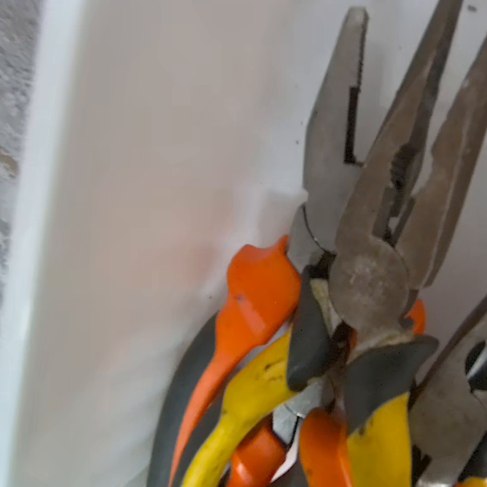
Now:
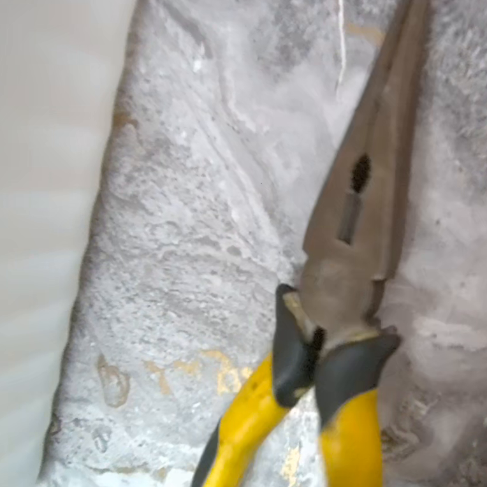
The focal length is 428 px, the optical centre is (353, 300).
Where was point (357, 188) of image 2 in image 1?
moved
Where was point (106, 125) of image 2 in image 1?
hidden
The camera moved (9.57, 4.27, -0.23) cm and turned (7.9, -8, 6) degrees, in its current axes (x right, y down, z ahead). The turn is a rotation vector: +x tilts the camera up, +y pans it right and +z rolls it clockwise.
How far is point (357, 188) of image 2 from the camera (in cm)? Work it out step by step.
Same point in image 1: it moved, so can't triangulate
Depth ≈ 9.2 cm
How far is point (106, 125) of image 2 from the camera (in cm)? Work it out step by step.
Same point in image 1: hidden, so can't triangulate
Depth ≈ 11.5 cm
